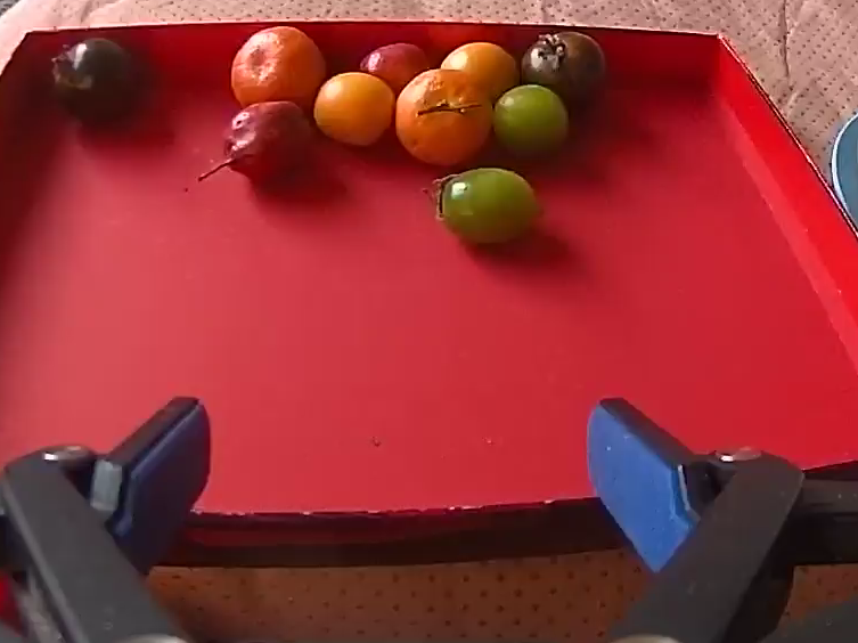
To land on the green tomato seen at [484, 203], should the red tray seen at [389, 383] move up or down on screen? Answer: up
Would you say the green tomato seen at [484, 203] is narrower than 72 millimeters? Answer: yep
